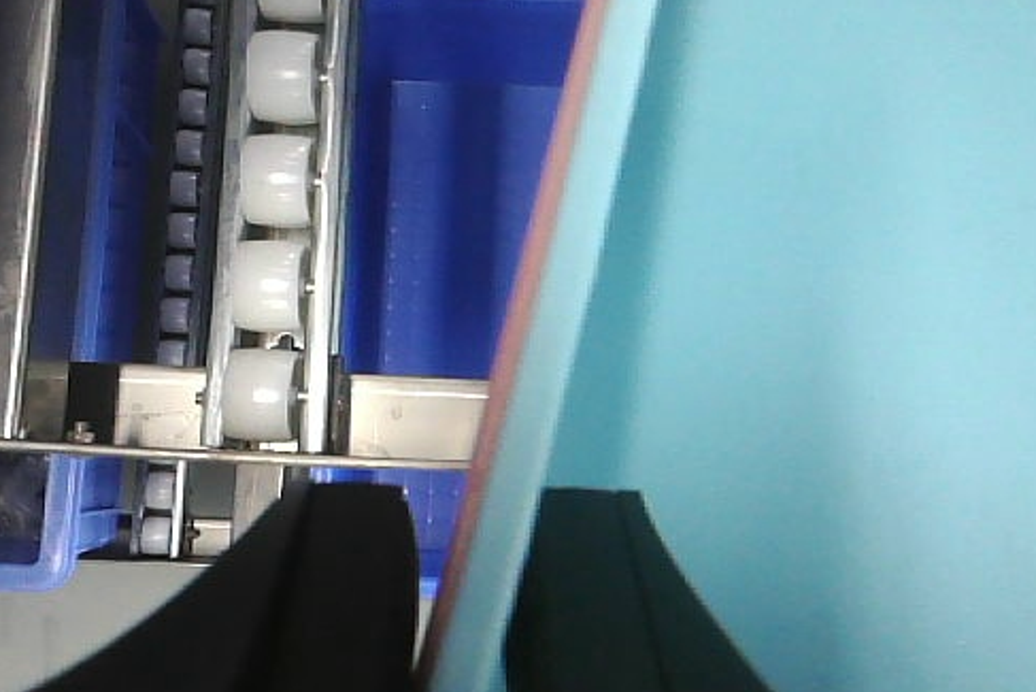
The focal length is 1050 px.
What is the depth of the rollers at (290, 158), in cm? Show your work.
Actual size: about 2.7 cm
Edge pixels: (237, 154), (324, 161)
Size in the image = sqrt((324 - 237)^2 + (161 - 154)^2) = 87 px
Depth = focal length * actual size / size in the image = 1050 * 2.7 / 87 = 32.6 cm
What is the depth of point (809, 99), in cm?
19.0
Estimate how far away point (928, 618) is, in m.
0.167
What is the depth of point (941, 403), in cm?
16.8
